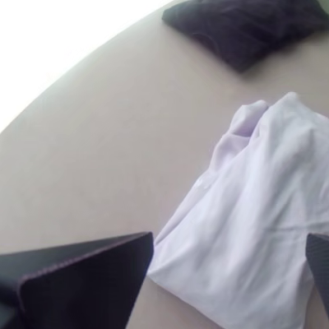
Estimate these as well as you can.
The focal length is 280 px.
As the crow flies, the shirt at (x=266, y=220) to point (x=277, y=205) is 2.0 centimeters.
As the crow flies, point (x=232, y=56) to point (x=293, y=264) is 30.1 centimeters.
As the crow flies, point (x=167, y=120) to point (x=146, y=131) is 3.2 centimeters.
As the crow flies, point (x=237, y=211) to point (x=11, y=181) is 26.5 centimeters.
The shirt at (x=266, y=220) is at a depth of 24.7 centimeters.
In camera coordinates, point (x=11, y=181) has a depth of 31.4 centimeters.
